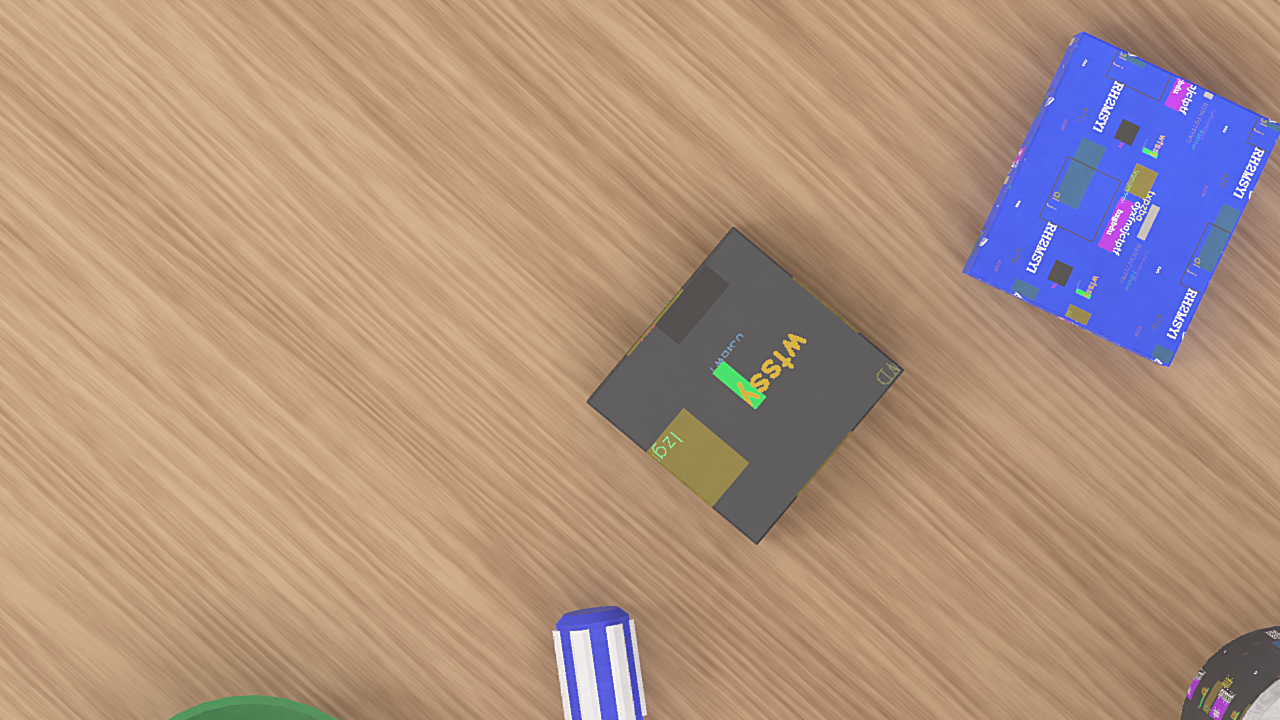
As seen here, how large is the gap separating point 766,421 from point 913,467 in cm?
6.1

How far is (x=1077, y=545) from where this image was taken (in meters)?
1.241

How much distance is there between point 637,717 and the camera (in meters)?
1.223

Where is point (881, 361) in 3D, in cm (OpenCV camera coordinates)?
(8.3, 0.1, 121.3)

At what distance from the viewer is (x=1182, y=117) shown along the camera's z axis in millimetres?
1208

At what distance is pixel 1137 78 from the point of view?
1208 mm

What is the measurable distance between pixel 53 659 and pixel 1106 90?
1.367 feet

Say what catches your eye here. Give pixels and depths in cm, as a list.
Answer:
- box (1122, 198): 120.9 cm

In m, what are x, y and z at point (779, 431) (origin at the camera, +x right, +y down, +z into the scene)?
(0.048, 0.025, 1.214)

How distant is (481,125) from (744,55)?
0.312 feet

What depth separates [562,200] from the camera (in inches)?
48.71

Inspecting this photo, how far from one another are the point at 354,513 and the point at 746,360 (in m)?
0.150

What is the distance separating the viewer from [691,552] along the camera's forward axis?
1242 mm

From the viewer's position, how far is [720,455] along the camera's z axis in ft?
3.983

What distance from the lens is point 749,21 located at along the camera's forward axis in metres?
1.235
